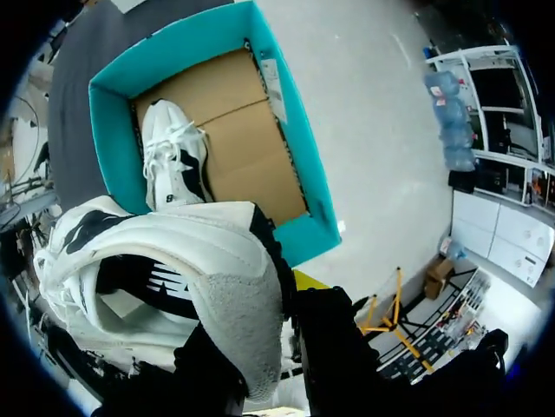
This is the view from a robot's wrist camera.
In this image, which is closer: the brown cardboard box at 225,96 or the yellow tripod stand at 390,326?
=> brown cardboard box
